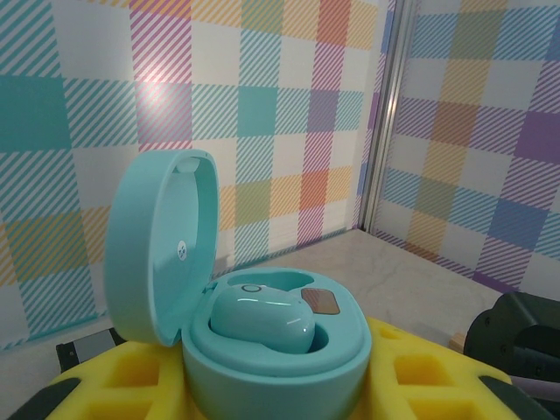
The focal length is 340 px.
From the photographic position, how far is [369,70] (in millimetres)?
790

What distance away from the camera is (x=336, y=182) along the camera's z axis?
0.84m

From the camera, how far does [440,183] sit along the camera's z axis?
0.80 meters

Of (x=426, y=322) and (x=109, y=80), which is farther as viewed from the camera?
(x=426, y=322)

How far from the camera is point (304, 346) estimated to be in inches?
2.67

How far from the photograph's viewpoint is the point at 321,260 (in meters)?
0.74

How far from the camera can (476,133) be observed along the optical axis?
28.46 inches

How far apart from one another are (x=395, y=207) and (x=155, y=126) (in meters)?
0.64

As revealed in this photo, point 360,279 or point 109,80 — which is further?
point 360,279

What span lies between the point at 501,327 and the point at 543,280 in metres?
0.61

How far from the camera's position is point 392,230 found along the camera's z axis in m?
0.92

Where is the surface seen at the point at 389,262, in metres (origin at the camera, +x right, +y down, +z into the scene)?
(0.251, 0.113, 0.750)

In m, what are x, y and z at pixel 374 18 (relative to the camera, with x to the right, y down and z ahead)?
(0.218, -0.420, 0.744)

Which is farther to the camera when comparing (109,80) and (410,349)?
(109,80)

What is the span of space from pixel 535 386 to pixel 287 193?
22.88 inches

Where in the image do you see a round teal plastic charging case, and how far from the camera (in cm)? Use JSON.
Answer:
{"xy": [262, 363], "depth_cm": 6.0}

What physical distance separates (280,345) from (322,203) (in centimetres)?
77.7

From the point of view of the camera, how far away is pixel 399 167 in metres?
0.87
